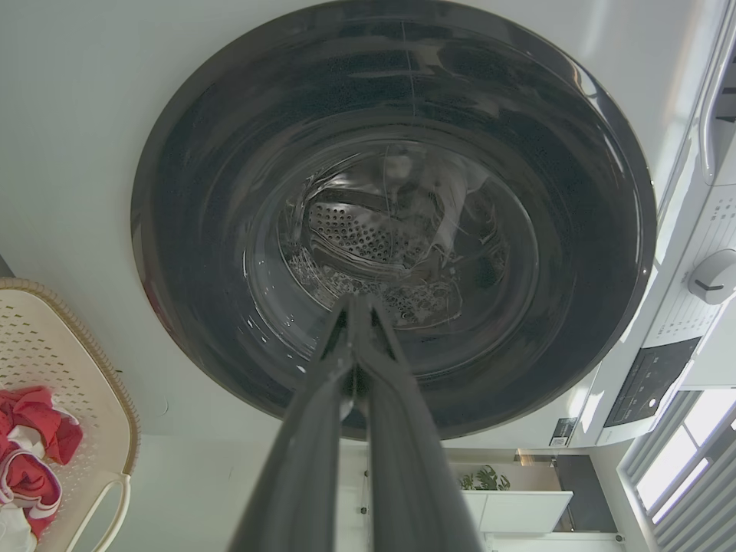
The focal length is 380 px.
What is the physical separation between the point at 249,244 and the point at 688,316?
0.505 meters

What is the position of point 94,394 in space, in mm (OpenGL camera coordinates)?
(-317, -137, -408)

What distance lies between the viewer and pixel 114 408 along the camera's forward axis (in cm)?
42.1

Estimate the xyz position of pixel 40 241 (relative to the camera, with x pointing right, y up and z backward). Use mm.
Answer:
(-341, 36, -367)

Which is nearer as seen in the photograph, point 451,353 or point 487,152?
point 487,152

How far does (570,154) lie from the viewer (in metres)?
0.295

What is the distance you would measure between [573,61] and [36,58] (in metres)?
0.414

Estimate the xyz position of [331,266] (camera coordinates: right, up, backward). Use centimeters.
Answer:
(-4.2, 1.1, -43.5)

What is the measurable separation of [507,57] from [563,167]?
0.093 metres

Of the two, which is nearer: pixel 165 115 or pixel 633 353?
pixel 165 115

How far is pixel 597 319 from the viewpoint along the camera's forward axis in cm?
36.2

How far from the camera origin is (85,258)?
0.375 m

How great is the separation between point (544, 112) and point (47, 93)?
401 mm

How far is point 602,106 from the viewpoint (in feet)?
0.924

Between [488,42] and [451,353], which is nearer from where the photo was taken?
[488,42]

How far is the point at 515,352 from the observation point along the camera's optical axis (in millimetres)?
416

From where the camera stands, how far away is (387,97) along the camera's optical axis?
28.1cm

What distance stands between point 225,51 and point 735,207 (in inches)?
19.16

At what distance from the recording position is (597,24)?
0.260 metres

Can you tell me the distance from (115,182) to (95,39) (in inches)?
4.51

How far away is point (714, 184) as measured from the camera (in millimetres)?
350
